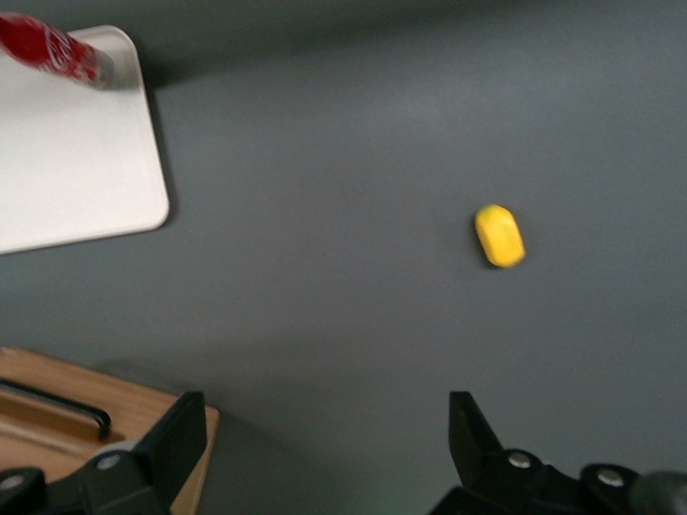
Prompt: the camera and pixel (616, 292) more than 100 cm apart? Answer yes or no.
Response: no

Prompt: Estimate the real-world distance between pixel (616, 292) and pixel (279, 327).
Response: It's about 47.9 cm.

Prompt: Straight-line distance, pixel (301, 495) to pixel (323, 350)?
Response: They're about 24.1 cm apart.

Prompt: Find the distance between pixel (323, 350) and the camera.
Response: The camera is 60.3 cm from pixel (323, 350).

